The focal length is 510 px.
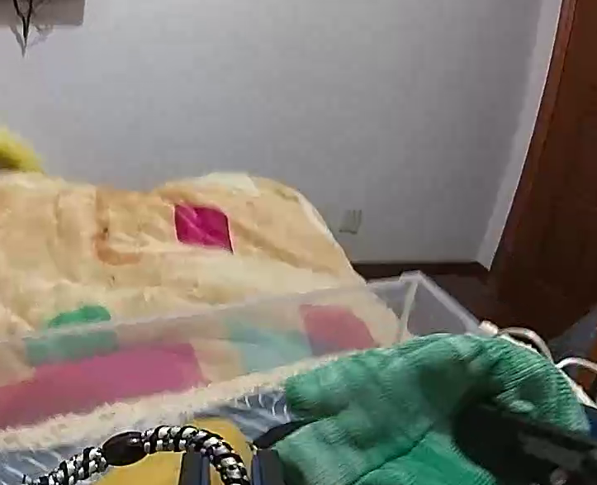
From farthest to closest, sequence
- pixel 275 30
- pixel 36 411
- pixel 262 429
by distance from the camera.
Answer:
1. pixel 275 30
2. pixel 262 429
3. pixel 36 411

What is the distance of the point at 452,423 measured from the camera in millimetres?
141

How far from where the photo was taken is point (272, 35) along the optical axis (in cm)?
149.3

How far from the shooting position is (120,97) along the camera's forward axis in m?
1.35

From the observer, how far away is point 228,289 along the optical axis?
59.1 centimetres

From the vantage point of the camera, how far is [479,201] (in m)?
2.29

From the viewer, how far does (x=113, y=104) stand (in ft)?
4.42

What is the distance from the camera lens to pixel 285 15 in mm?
1484

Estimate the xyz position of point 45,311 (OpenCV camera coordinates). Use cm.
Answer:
(-28.0, 6.9, 51.1)

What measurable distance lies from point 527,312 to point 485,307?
0.23m

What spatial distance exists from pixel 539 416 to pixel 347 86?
5.503 ft

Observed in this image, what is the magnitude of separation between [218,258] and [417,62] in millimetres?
1452

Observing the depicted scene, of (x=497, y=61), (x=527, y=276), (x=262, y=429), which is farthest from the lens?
(x=527, y=276)

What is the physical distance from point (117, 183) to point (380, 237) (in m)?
1.08

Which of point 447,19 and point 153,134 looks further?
point 447,19

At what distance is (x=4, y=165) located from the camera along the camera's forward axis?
1223 millimetres

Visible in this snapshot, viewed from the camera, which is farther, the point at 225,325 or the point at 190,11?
the point at 190,11

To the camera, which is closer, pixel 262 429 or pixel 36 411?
pixel 36 411

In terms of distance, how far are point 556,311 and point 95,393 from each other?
222.0 centimetres

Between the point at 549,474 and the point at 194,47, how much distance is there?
1.47 meters

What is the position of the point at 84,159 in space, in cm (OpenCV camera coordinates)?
(-60.4, -26.0, 136.5)

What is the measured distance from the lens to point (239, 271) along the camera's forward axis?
0.64m

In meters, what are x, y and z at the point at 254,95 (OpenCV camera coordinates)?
(-0.126, -0.466, 1.553)
